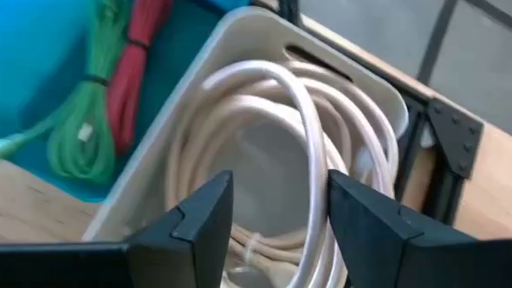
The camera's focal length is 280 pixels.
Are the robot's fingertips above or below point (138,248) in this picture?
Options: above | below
above
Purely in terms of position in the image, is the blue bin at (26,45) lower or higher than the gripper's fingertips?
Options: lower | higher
higher
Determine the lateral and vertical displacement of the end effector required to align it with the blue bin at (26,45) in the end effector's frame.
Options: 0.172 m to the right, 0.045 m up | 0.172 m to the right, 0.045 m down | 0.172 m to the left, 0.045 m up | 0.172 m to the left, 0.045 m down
0.172 m to the left, 0.045 m up
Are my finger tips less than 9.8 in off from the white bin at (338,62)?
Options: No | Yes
Yes
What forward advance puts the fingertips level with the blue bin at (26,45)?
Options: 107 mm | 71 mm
107 mm
